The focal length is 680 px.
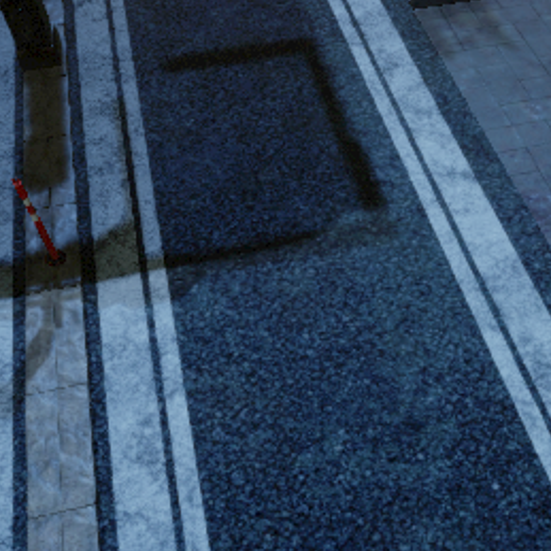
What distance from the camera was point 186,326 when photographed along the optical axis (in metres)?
6.72

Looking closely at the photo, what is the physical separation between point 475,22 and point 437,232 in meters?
4.14

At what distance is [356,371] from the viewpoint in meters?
6.15

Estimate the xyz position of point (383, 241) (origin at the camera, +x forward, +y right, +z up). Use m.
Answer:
(7.28, 1.16, 0.31)

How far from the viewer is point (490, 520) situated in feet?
16.4

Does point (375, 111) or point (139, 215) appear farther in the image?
point (375, 111)

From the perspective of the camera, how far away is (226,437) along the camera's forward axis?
228 inches

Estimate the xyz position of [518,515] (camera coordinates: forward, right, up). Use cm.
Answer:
(498, 193, -189)

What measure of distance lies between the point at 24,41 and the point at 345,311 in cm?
577

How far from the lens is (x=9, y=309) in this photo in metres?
7.13

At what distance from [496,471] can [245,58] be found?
21.8 ft

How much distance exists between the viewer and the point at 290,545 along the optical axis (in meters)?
5.03

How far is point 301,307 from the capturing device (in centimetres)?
675

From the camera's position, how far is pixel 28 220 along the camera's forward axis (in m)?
7.95

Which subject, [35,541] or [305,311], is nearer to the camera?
[35,541]

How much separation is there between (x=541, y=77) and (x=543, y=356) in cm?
444

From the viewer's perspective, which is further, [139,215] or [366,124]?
[366,124]

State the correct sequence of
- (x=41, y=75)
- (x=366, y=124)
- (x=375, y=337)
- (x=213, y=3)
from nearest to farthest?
(x=375, y=337)
(x=366, y=124)
(x=41, y=75)
(x=213, y=3)

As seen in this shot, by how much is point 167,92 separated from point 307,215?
292cm

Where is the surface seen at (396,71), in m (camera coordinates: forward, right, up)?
(9.38, 1.60, 2.50)

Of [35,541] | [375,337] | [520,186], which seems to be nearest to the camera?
[35,541]

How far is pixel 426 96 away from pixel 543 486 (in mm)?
5400

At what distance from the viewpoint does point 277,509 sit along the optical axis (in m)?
5.26
